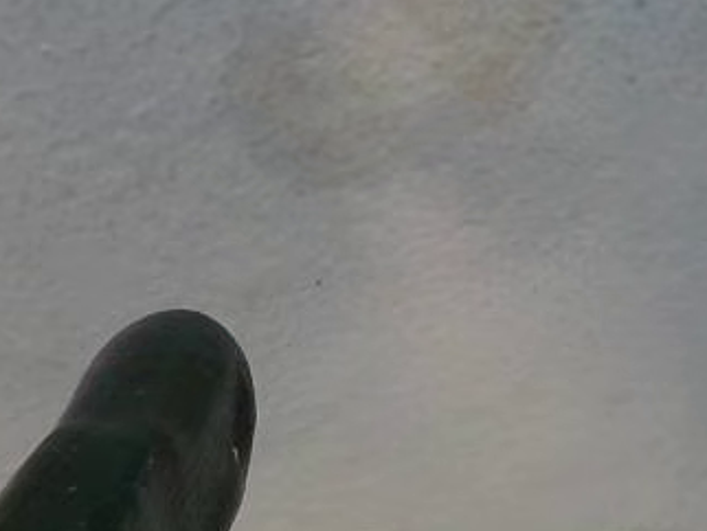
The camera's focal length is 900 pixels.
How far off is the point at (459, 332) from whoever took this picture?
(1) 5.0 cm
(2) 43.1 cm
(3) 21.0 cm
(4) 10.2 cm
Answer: (3)
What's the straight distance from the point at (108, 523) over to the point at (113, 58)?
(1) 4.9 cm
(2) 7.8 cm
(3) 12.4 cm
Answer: (3)
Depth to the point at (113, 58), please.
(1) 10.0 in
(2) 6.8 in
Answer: (2)
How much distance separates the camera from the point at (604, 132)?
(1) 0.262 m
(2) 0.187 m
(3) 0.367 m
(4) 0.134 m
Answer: (2)
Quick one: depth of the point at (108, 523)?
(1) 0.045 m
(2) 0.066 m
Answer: (2)
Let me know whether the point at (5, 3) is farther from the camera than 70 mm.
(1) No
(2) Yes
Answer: (2)
